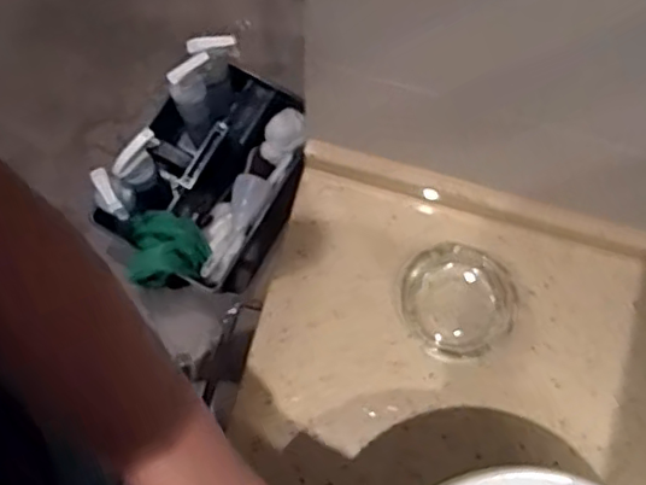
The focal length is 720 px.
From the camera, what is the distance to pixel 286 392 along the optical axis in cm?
67.0

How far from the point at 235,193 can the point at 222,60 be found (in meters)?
0.24

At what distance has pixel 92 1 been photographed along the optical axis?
1.53 meters

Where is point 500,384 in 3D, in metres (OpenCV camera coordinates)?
(0.166, 0.132, 0.668)

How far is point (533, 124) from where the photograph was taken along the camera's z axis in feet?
1.73

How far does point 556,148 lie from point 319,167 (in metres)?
0.23

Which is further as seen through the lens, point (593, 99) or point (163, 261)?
point (163, 261)

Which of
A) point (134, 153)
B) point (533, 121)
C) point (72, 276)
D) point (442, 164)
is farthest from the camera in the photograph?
point (134, 153)

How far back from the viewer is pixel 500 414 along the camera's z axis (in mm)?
663

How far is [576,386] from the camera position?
67.1 centimetres

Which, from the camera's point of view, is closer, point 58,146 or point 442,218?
point 442,218

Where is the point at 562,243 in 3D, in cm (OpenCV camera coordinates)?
(23.5, 0.1, 70.2)

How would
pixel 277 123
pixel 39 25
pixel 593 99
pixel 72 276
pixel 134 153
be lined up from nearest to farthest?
pixel 72 276 < pixel 593 99 < pixel 134 153 < pixel 277 123 < pixel 39 25

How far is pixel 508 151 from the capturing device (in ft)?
1.89

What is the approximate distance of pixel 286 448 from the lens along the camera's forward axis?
659 millimetres

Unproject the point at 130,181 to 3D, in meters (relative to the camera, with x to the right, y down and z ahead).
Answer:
(-0.326, -0.103, 1.221)

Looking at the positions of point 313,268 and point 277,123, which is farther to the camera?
point 277,123

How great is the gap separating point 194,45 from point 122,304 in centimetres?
93.9

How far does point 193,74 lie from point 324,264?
67.6 cm

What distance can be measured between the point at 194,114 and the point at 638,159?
1.00 meters

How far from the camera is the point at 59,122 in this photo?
1456 millimetres

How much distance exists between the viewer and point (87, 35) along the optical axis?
59.76 inches

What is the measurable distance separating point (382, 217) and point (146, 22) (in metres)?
1.02
